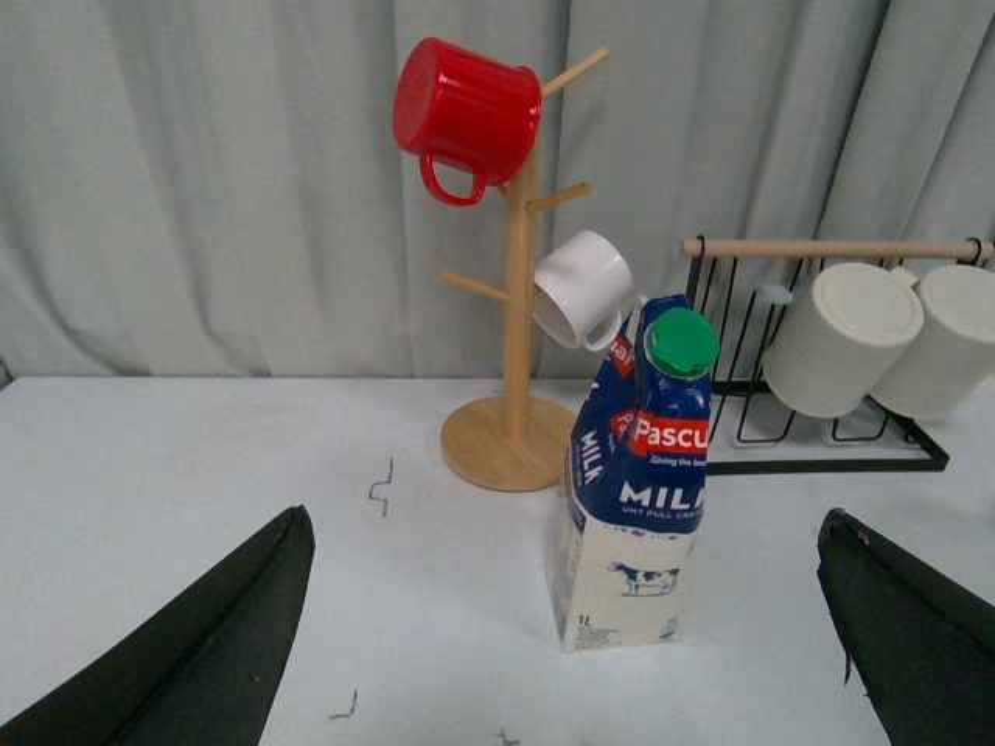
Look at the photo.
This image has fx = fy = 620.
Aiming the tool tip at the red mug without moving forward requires 1.0 inches to the left and 1.1 inches up.
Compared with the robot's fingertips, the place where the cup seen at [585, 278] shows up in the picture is higher.
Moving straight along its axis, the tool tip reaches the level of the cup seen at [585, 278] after 14.3 inches.
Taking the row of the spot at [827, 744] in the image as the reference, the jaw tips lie above it.
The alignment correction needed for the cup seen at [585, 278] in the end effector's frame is 2.2 inches to the right and 3.8 inches down.
